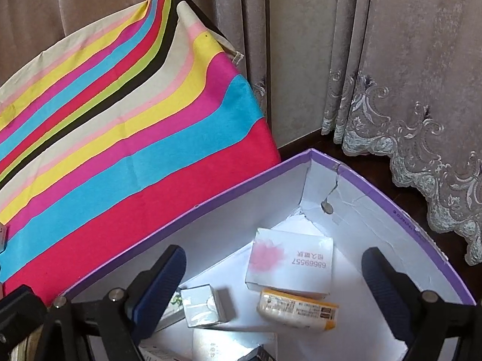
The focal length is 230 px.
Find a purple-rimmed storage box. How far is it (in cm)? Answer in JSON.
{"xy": [357, 357], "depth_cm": 19.2}
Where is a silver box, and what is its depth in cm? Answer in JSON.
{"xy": [215, 348], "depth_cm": 17.4}
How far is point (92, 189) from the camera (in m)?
0.204
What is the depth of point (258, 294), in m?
0.243
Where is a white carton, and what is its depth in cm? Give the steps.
Location: (288, 262)
Endpoints: (249, 258), (331, 269)
Size in the image = sqrt((331 - 249)^2 + (269 - 258)^2) = 83 px
Physical size ≈ 8.8 cm
Depth = focal length * physical size / size in the image = 230 * 8.8 / 83 = 24.4 cm
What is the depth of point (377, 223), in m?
0.205
